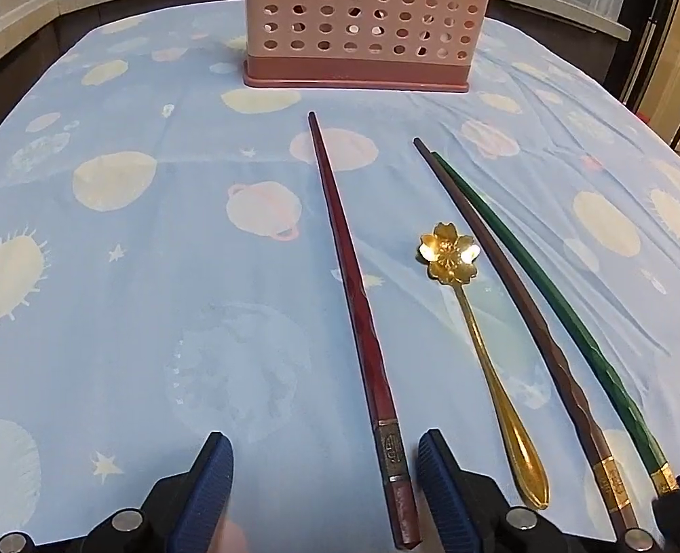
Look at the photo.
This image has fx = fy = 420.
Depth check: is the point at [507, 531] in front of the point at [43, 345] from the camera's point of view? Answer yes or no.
Yes
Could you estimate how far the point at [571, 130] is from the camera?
303mm
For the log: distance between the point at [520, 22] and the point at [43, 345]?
1041mm
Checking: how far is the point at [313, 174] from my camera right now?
211mm
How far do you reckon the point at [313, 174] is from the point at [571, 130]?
241mm
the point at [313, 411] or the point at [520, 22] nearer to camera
The point at [313, 411]
